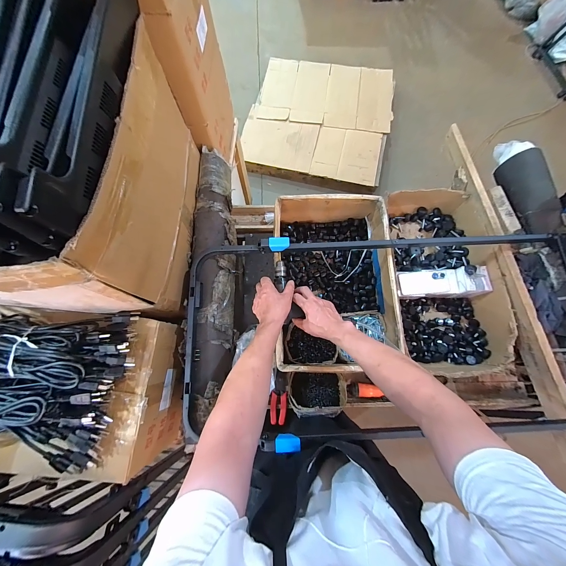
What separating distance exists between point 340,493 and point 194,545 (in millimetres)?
182

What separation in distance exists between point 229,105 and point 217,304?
0.828 metres

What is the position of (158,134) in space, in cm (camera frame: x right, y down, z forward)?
(-26.1, -31.1, 50.6)

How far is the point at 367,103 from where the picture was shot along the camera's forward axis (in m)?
1.816

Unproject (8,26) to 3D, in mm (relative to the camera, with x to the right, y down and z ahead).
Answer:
(-357, -334, 315)

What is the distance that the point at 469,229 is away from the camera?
2.745 ft

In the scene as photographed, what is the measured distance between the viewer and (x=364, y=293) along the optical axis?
2.678ft

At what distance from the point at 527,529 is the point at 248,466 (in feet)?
1.040

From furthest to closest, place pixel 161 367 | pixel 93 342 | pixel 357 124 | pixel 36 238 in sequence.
pixel 357 124
pixel 161 367
pixel 93 342
pixel 36 238

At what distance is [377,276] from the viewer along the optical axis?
80.6 cm

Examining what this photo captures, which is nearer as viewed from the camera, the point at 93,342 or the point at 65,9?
the point at 65,9

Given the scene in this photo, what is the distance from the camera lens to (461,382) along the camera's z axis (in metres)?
0.830

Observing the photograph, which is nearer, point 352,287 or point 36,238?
point 36,238

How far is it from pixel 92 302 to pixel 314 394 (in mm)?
640

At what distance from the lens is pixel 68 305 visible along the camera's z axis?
19.41 inches

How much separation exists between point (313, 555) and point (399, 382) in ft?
0.913

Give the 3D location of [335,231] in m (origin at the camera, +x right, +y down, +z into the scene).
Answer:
(0.191, -0.189, 0.880)

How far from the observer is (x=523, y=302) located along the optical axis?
27.33 inches

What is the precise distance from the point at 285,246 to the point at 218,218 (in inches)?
9.40

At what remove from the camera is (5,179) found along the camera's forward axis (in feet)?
0.802

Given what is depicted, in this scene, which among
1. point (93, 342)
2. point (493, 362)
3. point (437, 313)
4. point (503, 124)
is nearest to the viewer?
point (93, 342)

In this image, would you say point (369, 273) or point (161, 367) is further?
point (369, 273)

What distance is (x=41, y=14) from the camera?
0.326 m
